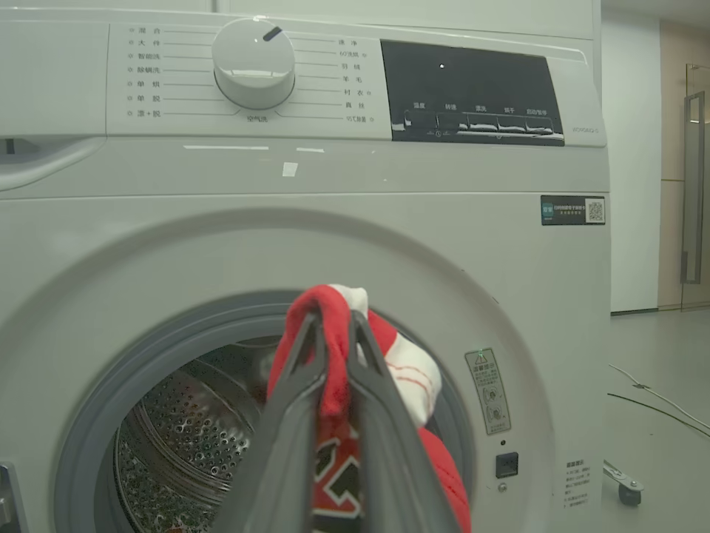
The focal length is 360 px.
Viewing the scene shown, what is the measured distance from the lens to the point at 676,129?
7.649 feet

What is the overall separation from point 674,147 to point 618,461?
2.31 m

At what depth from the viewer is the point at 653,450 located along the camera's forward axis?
3.583ft

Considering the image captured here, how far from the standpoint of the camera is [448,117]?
0.834 ft

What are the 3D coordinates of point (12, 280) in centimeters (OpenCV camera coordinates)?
(-20.3, 0.8, 20.0)

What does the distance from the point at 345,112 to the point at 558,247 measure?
19.2 centimetres

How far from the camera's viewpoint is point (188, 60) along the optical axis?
209mm

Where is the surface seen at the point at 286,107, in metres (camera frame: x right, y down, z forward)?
(-0.043, -0.100, 0.224)

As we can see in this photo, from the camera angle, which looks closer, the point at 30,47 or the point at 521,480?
the point at 30,47

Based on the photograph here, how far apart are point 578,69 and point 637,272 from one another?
2.80 meters

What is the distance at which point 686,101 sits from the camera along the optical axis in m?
2.32

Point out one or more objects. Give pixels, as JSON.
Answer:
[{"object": "garment", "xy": [323, 300]}]

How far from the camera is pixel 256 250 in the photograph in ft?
0.79

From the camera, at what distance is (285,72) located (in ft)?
0.69

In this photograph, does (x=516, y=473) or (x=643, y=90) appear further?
(x=643, y=90)

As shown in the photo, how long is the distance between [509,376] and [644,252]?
9.267 ft

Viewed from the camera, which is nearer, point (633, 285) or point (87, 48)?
point (87, 48)

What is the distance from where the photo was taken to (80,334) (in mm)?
228
